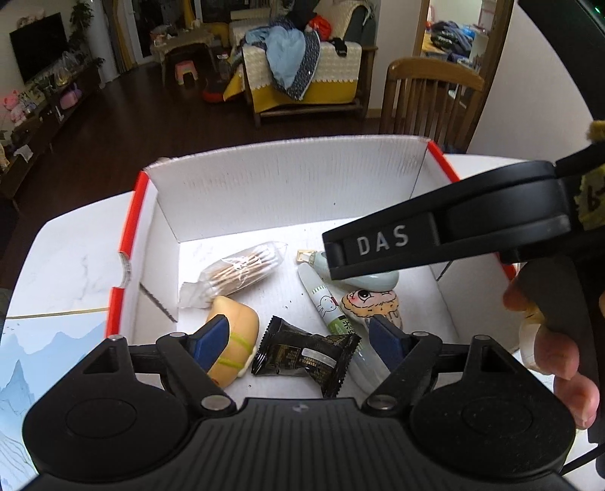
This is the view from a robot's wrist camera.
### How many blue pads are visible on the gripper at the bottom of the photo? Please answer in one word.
Two

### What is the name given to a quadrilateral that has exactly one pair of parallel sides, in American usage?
A trapezoid

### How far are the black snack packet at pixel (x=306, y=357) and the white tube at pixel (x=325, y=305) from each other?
54 millimetres

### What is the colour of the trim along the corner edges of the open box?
Red

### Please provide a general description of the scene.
A gripper is positioned over an open box on a table, and the box holds several small items, including a bundle of cotton swabs and a wrapped packet. Behind the table is a room with a dark floor, a wooden chair and a seat piled with clothing.

